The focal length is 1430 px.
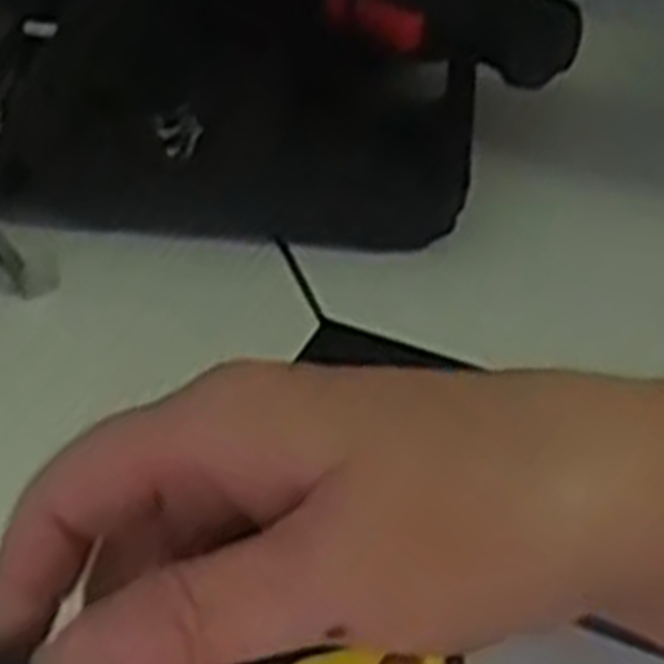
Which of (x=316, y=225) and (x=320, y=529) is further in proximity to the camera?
(x=316, y=225)

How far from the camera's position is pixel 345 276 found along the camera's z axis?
526mm

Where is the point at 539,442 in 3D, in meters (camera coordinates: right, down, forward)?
(0.034, 0.018, 0.239)

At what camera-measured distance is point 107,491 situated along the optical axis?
0.253 meters

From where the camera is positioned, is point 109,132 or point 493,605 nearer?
point 493,605

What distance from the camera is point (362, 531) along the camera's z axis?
226 millimetres

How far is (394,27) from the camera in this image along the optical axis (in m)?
0.573

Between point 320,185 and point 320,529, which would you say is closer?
point 320,529

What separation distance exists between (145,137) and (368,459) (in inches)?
14.98

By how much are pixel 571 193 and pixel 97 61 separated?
0.208 metres

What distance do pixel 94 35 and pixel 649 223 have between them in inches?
9.86

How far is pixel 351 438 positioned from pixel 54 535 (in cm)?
6.3

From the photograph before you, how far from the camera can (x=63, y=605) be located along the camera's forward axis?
0.894 ft

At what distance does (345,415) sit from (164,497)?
0.126 feet

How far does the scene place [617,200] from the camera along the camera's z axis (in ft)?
1.973

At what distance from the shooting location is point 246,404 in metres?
0.243

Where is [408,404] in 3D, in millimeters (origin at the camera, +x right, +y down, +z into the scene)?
(13, 12, 239)

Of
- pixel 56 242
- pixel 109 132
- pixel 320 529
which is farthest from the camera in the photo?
pixel 109 132

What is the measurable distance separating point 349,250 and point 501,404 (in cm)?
29.6

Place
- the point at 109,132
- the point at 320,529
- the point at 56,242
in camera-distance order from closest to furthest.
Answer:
the point at 320,529 < the point at 56,242 < the point at 109,132

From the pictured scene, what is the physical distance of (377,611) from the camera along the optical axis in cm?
22.9

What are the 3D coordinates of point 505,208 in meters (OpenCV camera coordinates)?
(0.075, -0.053, 0.633)

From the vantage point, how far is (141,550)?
26.7cm
